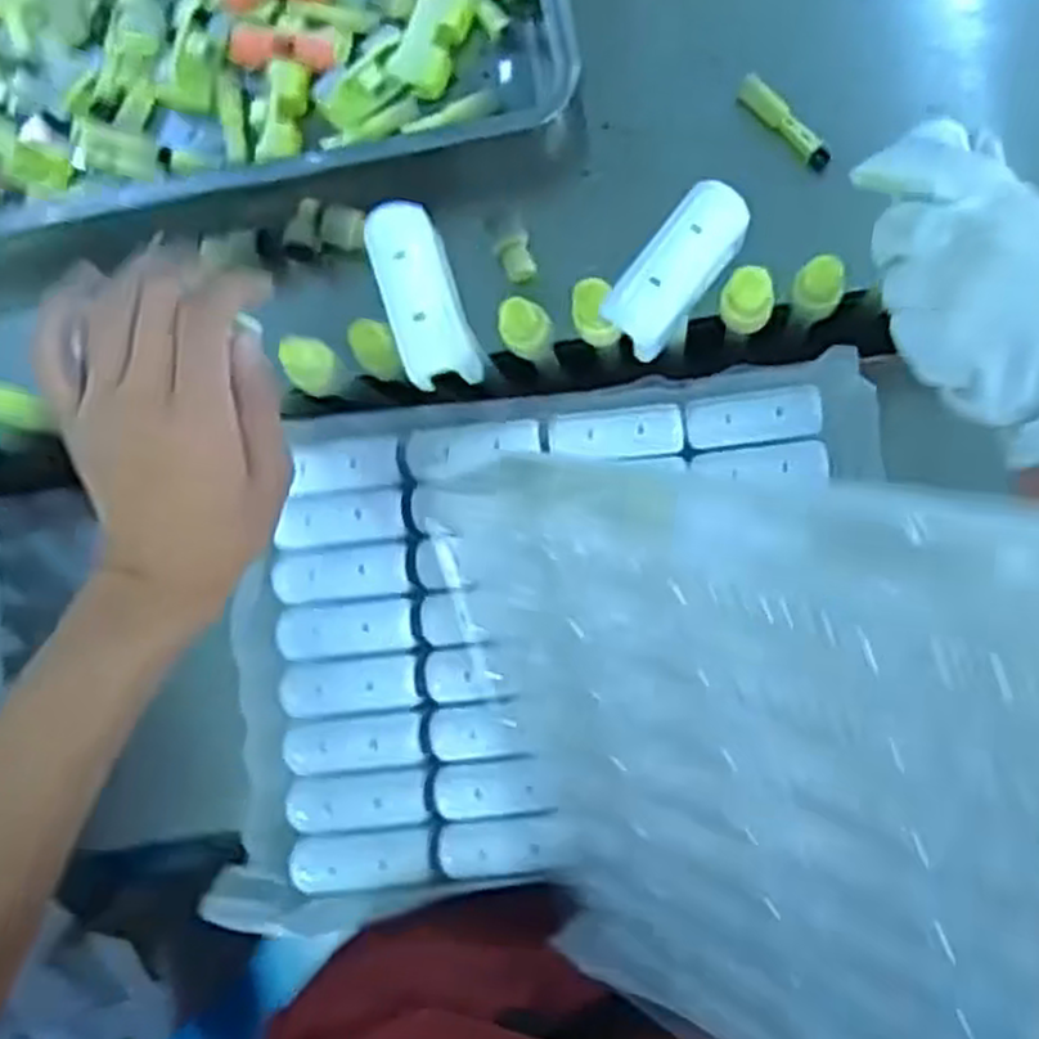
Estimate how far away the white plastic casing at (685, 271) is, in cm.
42.9
